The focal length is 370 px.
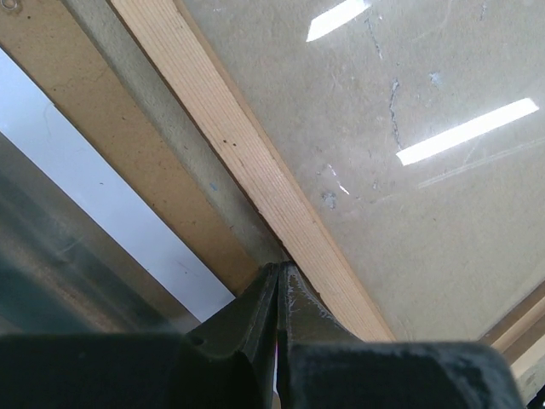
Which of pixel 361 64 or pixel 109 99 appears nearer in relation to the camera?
pixel 109 99

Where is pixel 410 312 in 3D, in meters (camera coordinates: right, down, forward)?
(0.072, 0.056, 0.185)

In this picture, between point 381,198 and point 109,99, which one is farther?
point 381,198

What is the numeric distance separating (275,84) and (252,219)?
52 millimetres

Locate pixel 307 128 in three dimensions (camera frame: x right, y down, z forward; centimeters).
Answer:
(1.4, -3.0, 14.4)

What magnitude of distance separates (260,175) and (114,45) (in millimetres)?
60

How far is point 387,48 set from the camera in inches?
5.74

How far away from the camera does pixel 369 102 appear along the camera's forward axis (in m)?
0.15

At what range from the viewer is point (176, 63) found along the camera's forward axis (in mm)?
112

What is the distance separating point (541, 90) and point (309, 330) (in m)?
0.18

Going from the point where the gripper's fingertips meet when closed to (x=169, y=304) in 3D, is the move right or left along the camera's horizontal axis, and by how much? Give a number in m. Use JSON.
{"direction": "left", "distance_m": 0.043}

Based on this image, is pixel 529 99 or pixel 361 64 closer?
pixel 361 64

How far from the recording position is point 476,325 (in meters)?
0.20

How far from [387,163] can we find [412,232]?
0.04 metres

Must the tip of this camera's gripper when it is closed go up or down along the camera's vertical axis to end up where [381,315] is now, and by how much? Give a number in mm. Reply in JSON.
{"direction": "down", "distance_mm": 28}

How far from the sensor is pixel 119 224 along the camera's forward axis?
12.9 centimetres

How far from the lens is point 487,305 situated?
7.92 inches

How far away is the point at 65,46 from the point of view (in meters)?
0.11

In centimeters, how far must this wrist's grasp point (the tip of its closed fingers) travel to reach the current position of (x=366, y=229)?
4.5

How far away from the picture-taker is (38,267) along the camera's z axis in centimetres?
12.5

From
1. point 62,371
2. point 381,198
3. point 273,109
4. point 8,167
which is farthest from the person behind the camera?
point 381,198

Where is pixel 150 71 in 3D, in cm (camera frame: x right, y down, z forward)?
(-3.9, -4.3, 12.1)

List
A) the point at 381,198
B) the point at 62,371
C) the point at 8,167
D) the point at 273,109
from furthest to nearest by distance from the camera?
the point at 381,198
the point at 273,109
the point at 8,167
the point at 62,371

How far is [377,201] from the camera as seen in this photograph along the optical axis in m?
0.16

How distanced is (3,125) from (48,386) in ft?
0.35

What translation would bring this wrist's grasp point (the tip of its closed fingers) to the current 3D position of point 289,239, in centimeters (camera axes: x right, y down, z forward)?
(0.3, -1.4, -1.4)
